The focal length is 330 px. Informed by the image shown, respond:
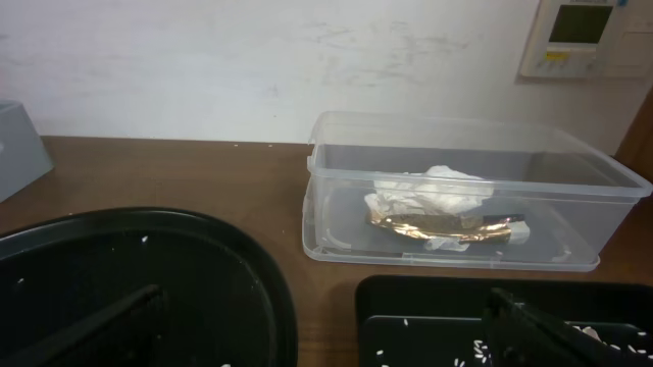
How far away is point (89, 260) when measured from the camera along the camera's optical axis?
0.345 metres

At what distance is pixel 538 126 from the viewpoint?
1.485 feet

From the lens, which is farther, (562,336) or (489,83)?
(489,83)

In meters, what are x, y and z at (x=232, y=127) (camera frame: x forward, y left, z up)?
(0.624, 0.173, 0.103)

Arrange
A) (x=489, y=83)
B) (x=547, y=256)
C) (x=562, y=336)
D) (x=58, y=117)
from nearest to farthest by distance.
1. (x=562, y=336)
2. (x=547, y=256)
3. (x=489, y=83)
4. (x=58, y=117)

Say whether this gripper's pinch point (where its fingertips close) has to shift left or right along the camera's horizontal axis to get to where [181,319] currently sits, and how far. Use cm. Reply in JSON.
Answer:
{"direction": "left", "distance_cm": 12.4}

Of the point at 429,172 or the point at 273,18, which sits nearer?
the point at 429,172

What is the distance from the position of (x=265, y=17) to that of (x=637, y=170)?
2.332 feet

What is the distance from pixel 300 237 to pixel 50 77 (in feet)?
1.815

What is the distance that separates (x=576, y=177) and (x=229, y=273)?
409 millimetres

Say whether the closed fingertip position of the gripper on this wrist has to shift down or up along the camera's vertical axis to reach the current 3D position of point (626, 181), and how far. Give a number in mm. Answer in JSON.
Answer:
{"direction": "up", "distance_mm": 35}

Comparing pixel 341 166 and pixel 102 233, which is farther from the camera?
pixel 341 166

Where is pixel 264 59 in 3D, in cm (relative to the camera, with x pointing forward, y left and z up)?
(56.1, 10.0, 20.9)

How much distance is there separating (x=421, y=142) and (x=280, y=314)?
319 millimetres

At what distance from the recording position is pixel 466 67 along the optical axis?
1.835 ft

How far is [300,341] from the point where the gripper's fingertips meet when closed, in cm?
20.5

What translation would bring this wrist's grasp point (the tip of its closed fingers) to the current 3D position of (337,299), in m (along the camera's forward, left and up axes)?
(0.218, -0.013, -0.076)

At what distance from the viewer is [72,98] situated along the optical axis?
599mm

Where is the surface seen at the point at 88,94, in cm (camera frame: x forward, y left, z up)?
(59.5, 42.7, 16.0)

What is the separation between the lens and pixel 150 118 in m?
0.617

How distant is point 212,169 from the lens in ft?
1.742

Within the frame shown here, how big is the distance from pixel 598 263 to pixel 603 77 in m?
0.384

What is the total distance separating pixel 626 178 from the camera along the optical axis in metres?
0.313

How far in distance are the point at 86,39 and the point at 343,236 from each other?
1.798 feet

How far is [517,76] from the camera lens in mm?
565

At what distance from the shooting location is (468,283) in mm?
282

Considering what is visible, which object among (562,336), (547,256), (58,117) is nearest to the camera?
(562,336)
